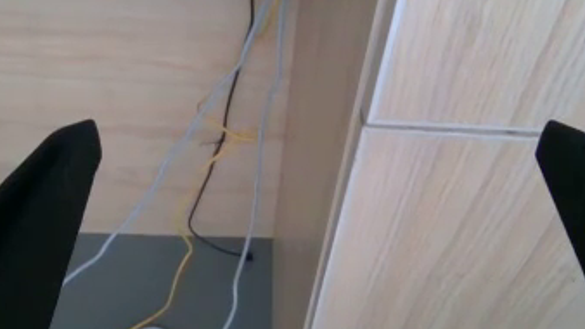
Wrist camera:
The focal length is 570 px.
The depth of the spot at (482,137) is 0.278 m.
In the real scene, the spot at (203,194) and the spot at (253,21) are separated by 0.443 m, point to point.
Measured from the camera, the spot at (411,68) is 0.247 m away.
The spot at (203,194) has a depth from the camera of 1.206 m.
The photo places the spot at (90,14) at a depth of 0.892 m.
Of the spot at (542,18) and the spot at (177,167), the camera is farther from the spot at (177,167).
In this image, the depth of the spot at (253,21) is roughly 0.892 m.
